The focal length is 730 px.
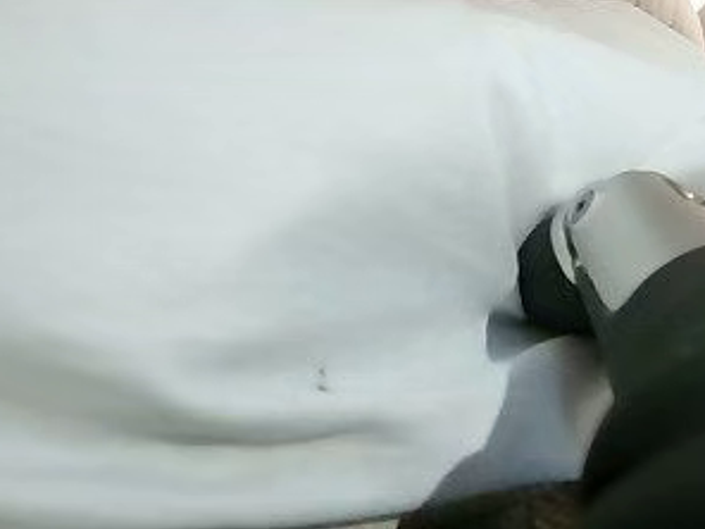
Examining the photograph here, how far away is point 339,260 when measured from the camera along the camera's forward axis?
93 mm

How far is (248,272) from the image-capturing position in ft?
0.294

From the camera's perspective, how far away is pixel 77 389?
0.277 ft

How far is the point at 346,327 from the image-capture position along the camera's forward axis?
3.70 inches

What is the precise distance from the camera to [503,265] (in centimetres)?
10.1

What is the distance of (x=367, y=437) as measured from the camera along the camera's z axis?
0.093 metres

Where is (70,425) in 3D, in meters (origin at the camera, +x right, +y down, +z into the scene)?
(-0.031, 0.018, 0.086)

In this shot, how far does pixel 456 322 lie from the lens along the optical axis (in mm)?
100

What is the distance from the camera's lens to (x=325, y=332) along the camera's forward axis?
0.305 feet

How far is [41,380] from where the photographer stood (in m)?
0.084

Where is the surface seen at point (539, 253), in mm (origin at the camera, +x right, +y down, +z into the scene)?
(26, -2, 99)

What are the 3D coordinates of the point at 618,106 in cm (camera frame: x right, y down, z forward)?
(3.9, -2.4, 10.5)
